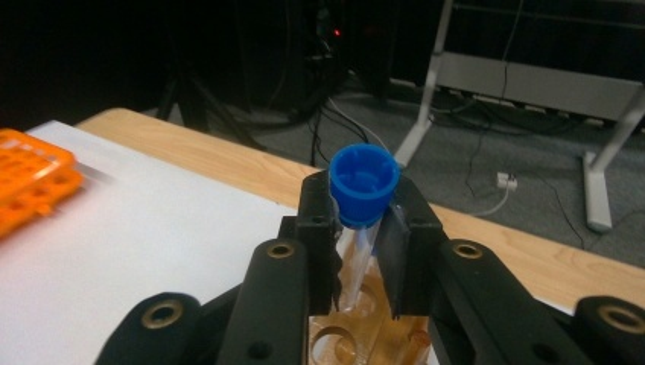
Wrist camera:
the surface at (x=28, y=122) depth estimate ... 1016 mm.
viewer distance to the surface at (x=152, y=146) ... 483 mm.
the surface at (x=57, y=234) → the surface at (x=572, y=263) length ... 520 mm.
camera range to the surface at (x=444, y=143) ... 1600 mm.
